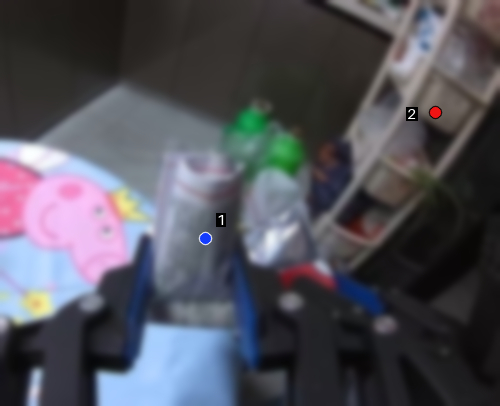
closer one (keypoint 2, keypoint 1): keypoint 1
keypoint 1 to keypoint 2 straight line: 77.5 centimeters
